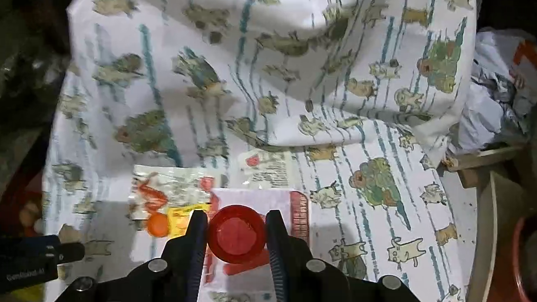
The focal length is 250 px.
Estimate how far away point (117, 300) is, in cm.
6.2
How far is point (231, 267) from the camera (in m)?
0.251
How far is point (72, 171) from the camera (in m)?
0.330
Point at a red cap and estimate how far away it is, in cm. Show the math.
Location: (236, 239)
Edge pixels: (236, 204), (236, 265)
Size in the image = 265 − 204 = 61 px
Real size ≈ 3.1 cm
Distance from the camera = focal length × real size / size in the image = 250 × 3.1 / 61 = 12.7 cm
